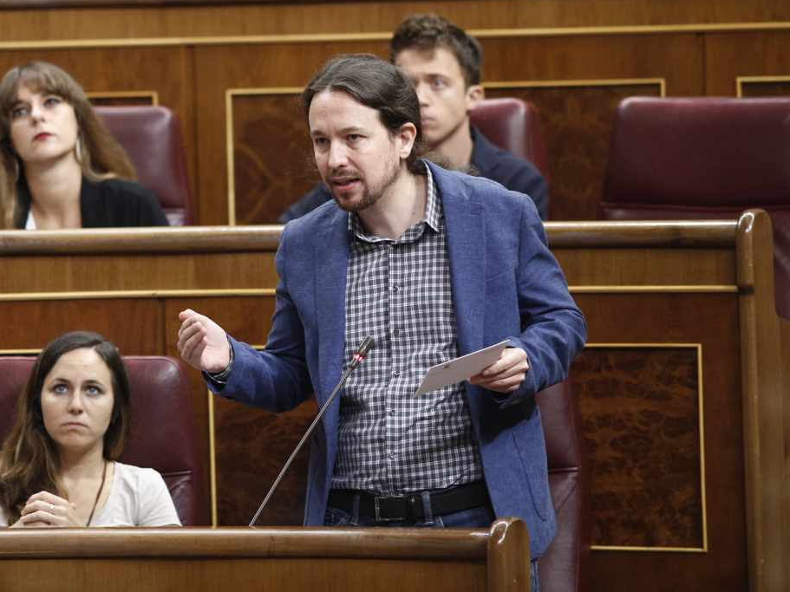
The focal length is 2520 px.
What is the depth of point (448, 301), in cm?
369.3
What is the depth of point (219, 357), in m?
3.67
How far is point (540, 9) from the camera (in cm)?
534.0
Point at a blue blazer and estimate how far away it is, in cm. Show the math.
Pixel: (484, 318)
Edge pixels: (233, 340), (577, 348)
Span in the image = sqrt((577 - 233)**2 + (348 - 340)**2) = 344 px
Physical span ~ 50.7 cm
Depth = focal length * physical span / span in the image = 2520 * 50.7 / 344 = 371.4 cm
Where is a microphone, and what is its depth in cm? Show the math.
Pixel: (316, 420)
Edge pixels: (248, 524), (370, 335)
Span in the image = sqrt((370 - 248)**2 + (524 - 335)**2) = 225 px
Physical span ~ 32.5 cm
Depth = focal length * physical span / span in the image = 2520 * 32.5 / 225 = 364.0 cm
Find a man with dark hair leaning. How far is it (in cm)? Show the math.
Pixel: (448, 109)
Edge pixels: (406, 20), (540, 217)
Span in the image = sqrt((540 - 406)**2 + (217 - 20)**2) = 238 px
Physical span ~ 45.4 cm
Depth = focal length * physical span / span in the image = 2520 * 45.4 / 238 = 480.7 cm
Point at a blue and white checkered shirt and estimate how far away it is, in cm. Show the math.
Pixel: (400, 364)
Edge pixels: (404, 491), (427, 172)
Span in the image = sqrt((427 - 404)**2 + (491 - 172)**2) = 320 px
Physical span ~ 47.1 cm
Depth = focal length * physical span / span in the image = 2520 * 47.1 / 320 = 370.9 cm
